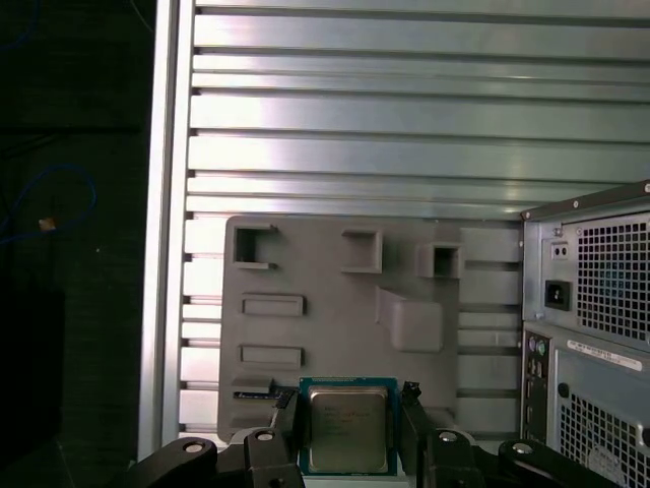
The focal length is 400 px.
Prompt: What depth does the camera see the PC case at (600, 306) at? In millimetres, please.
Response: Looks like 285 millimetres.

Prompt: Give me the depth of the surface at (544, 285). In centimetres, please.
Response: 35.2 centimetres or so.

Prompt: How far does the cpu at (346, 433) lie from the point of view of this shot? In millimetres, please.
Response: Approximately 154 millimetres.

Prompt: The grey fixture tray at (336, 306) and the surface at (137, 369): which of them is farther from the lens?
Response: Probably the surface at (137, 369).

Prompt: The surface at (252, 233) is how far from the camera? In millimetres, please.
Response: Maybe 367 millimetres.

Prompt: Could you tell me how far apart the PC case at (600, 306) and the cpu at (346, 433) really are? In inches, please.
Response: approx 9.2 inches

